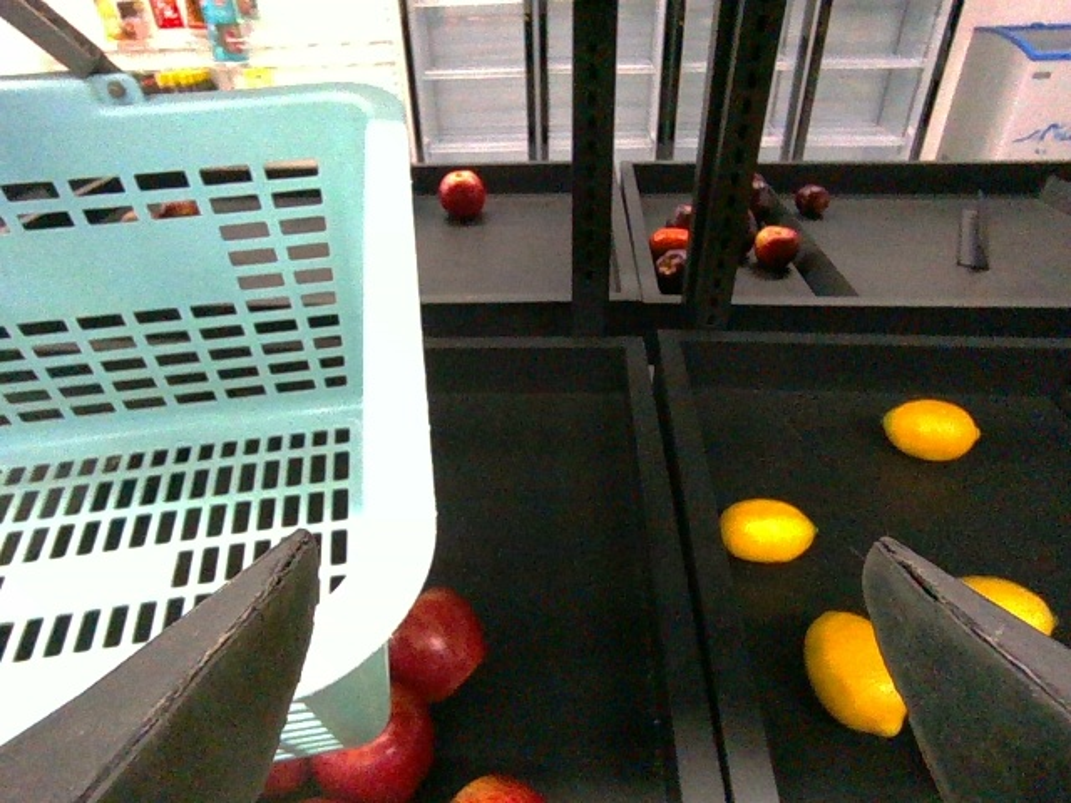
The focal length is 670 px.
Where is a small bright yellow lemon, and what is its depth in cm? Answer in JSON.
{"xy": [927, 427], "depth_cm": 71.6}
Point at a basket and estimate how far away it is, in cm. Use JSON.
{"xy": [213, 393], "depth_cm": 42.7}
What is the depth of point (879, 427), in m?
0.786
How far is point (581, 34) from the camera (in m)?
0.677
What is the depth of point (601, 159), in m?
0.753
